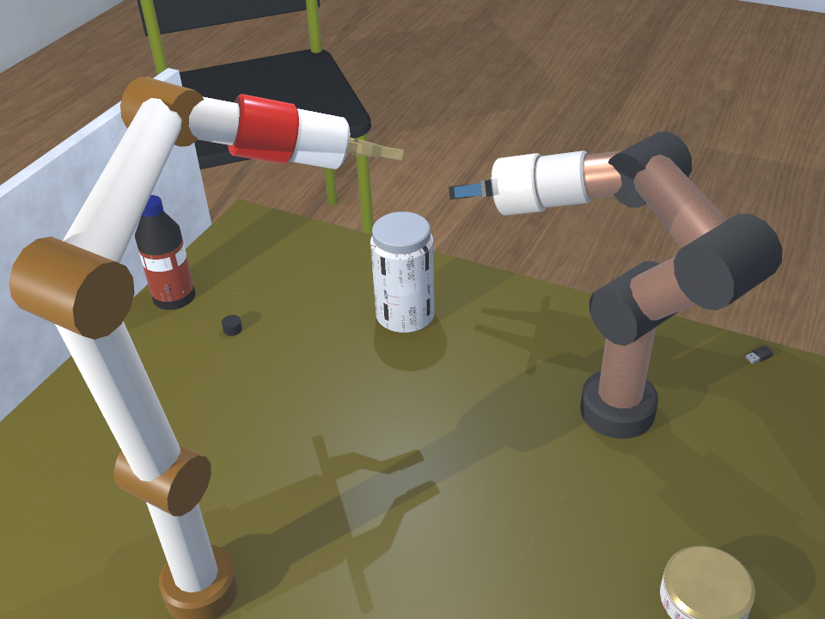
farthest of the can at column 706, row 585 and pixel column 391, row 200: Pixel column 391, row 200
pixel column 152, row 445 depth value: 758 mm
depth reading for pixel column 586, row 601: 921 mm
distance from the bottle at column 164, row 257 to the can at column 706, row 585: 766 mm
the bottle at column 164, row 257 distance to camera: 1218 mm
